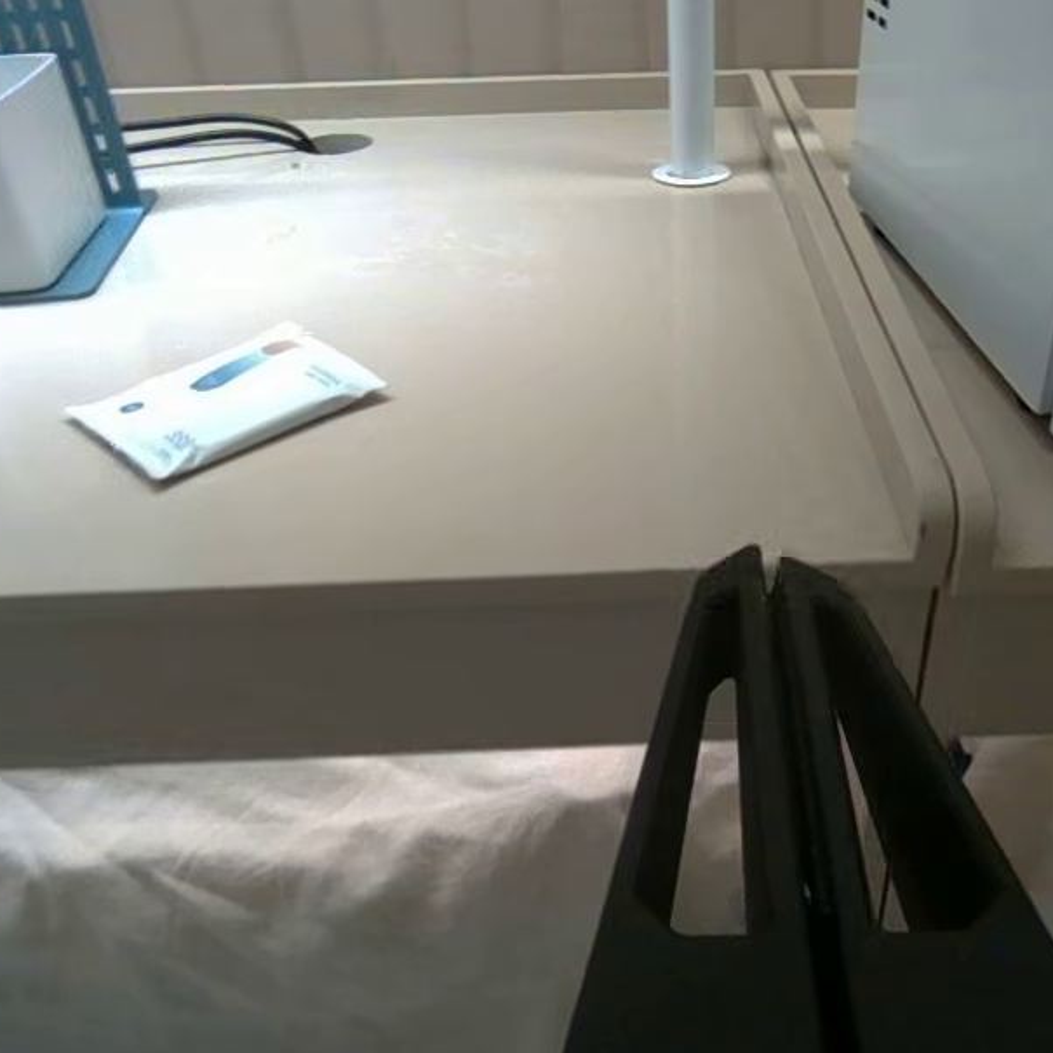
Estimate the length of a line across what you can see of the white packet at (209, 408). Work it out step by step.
Real span ≈ 12.0 cm
Edges: (112, 447), (343, 355)
Apparent span = √((343 − 112)² + (447 − 355)²) = 249 px
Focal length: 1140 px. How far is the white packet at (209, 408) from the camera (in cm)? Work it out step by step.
Distance from the camera = focal length × real span / apparent span = 1140 × 12.0 / 249 = 54.9 cm
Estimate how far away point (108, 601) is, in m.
0.445
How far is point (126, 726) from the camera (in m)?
0.488
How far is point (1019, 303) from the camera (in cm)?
52.0
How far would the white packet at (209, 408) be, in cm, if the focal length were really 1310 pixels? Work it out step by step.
Distance from the camera = focal length × real span / apparent span = 1310 × 12.0 / 249 = 63.1 cm
